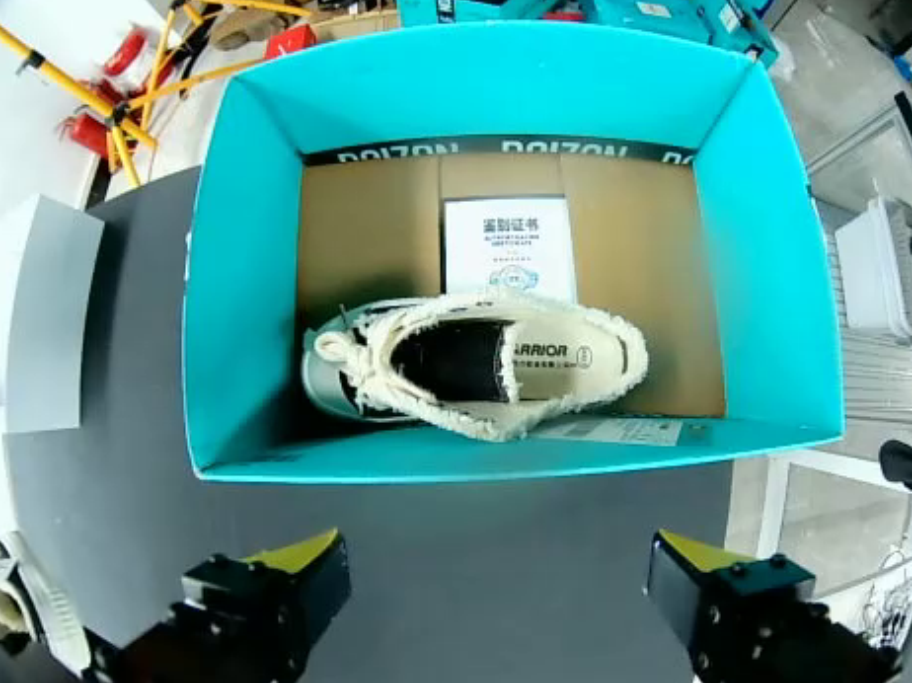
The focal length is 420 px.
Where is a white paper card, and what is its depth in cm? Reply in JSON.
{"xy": [510, 241], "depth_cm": 34.5}
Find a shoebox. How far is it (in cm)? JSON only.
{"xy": [243, 281], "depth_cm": 25.2}
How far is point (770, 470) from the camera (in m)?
1.010
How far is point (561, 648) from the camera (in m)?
0.354
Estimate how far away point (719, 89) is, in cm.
23.1
